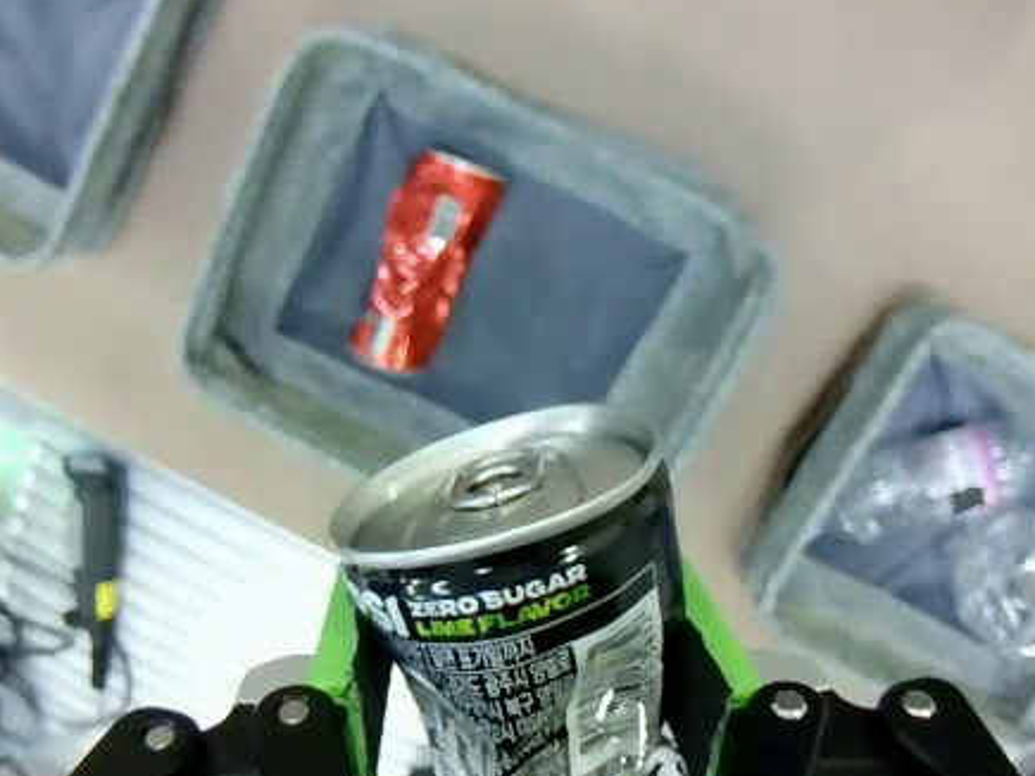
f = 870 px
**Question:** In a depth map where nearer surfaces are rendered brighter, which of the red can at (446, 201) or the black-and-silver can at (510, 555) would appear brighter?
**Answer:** the black-and-silver can

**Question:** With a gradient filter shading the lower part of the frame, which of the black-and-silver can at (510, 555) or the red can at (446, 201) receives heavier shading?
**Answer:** the black-and-silver can

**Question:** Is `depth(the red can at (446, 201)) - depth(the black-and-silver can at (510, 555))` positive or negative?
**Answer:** positive

